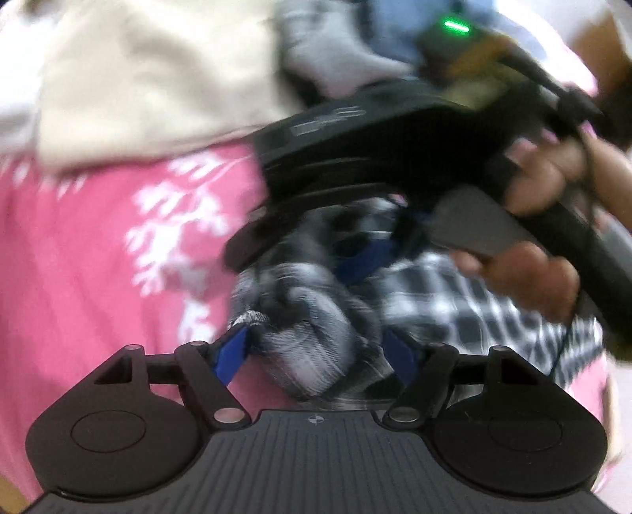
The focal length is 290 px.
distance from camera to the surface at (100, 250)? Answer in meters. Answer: 0.166 meters
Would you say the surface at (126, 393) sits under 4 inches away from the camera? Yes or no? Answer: yes
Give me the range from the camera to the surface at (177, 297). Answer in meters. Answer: 0.182 meters
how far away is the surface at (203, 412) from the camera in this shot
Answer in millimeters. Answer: 62 millimeters
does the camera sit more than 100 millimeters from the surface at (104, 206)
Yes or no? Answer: yes
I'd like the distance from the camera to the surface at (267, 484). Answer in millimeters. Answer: 41 millimeters
